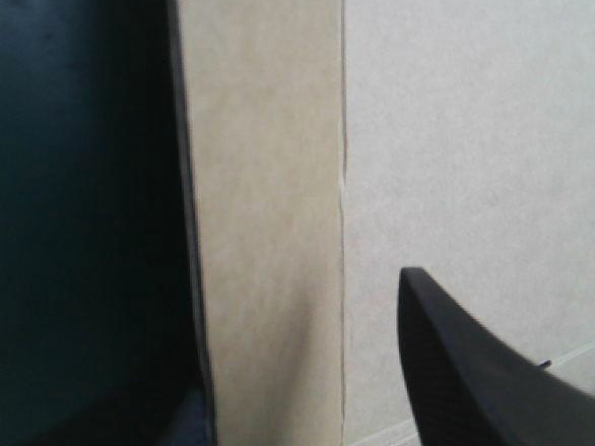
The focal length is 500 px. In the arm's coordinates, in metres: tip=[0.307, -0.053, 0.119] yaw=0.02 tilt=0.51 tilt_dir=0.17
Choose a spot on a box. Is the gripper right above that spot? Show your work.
Box: pixel (487, 112)
Spot straight below the gripper: (252, 239)
Error right in the picture ≈ 0.104 m
Error up in the picture ≈ 0.030 m
Picture right, in the arm's axes = (cos(yaw), sin(yaw)) = (cos(0.02), sin(0.02)) = (1.000, 0.020)
Picture up, in the arm's axes = (-sin(yaw), cos(yaw)) = (-0.020, 1.000)
Move = error right × picture right + error up × picture up = 0.104 × (1.000, 0.020) + 0.030 × (-0.020, 1.000) = (0.103, 0.032) m
Target = tip + move = (0.307, -0.053) + (0.103, 0.032) = (0.410, -0.021) m
Distance to move = √(0.103² + 0.032²) = 0.108 m
Lined up (within 0.02 m)? 0.108 ≥ 0.02, so no
